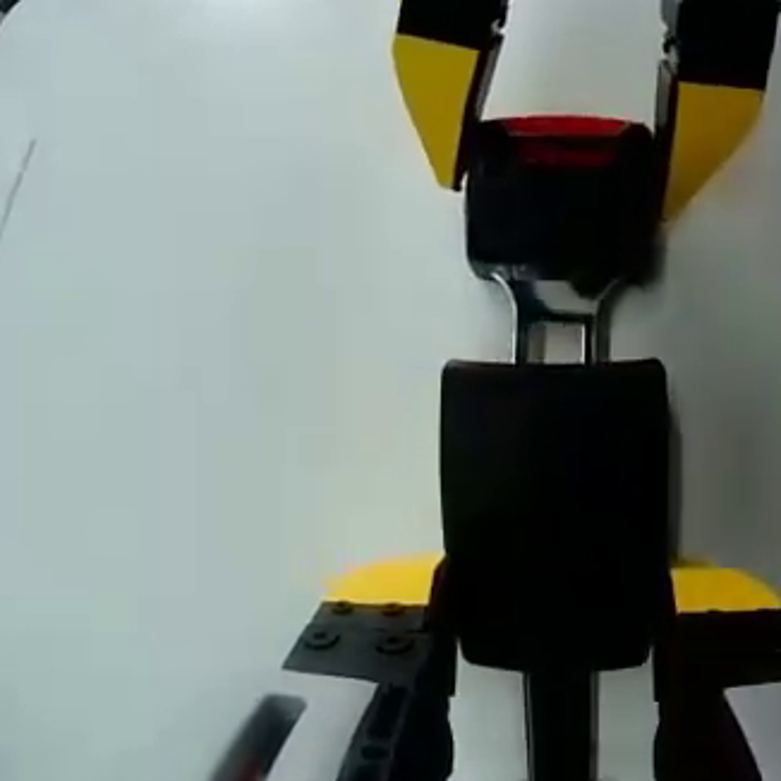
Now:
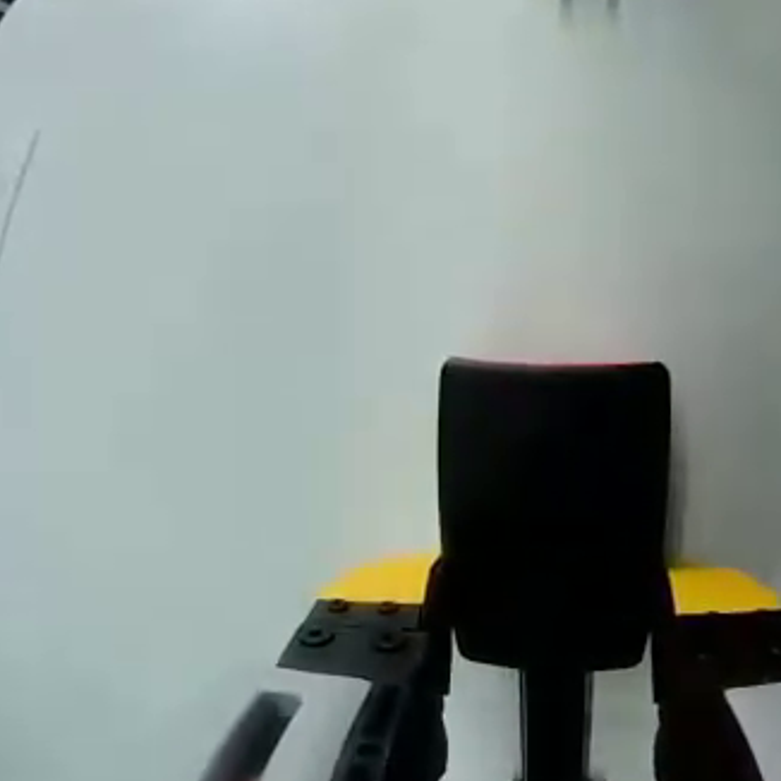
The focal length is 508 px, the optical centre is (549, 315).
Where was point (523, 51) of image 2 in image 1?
[518, 66]
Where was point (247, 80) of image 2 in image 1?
[245, 93]
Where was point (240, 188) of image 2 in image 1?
[238, 198]
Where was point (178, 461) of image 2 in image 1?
[172, 472]
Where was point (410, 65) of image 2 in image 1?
hidden
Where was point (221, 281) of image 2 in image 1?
[218, 290]
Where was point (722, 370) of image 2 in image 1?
[719, 371]
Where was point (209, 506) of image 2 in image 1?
[204, 518]
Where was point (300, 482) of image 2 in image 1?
[298, 491]
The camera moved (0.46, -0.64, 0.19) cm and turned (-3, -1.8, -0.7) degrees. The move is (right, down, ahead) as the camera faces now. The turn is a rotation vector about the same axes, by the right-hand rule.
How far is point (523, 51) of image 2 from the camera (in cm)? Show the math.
Match in image 1: (518, 66)
Lens distortion: too large to triangulate
Estimated depth ≈ 16.8 cm
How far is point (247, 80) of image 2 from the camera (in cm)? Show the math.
Match in image 1: (245, 93)
Lens distortion: too large to triangulate
Estimated depth ≈ 17.8 cm
